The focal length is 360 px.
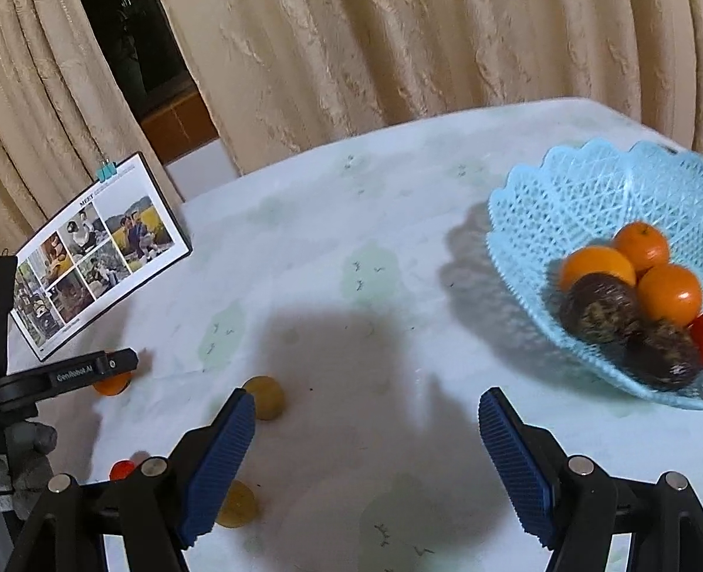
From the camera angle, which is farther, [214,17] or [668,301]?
[214,17]

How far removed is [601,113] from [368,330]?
1.455ft

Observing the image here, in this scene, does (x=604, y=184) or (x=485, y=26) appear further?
(x=485, y=26)

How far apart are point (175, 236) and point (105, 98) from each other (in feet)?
1.40

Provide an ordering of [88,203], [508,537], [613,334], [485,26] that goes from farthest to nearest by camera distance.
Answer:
[485,26] → [88,203] → [613,334] → [508,537]

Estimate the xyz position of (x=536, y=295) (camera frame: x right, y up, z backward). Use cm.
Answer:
(9.1, -0.4, -16.2)

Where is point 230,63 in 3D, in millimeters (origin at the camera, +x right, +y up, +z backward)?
(-225, 412, -551)

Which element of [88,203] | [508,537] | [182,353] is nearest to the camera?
[508,537]

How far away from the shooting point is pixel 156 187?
0.37 meters

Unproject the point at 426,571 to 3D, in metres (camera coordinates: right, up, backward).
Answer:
(0.030, -0.116, -0.111)

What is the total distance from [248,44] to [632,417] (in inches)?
28.56

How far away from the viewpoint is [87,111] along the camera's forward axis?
19.57 inches

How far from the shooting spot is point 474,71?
552 mm

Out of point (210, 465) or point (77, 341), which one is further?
point (77, 341)

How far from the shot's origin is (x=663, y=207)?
0.605 ft

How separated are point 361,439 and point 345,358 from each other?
0.06m

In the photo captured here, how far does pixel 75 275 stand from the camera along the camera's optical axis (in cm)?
36.1

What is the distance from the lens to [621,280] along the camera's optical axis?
0.13 m

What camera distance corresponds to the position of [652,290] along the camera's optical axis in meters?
0.13

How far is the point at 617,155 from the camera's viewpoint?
7.84 inches

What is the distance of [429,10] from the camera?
524mm

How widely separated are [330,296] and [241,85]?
536mm

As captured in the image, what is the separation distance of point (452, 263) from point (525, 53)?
0.66 m
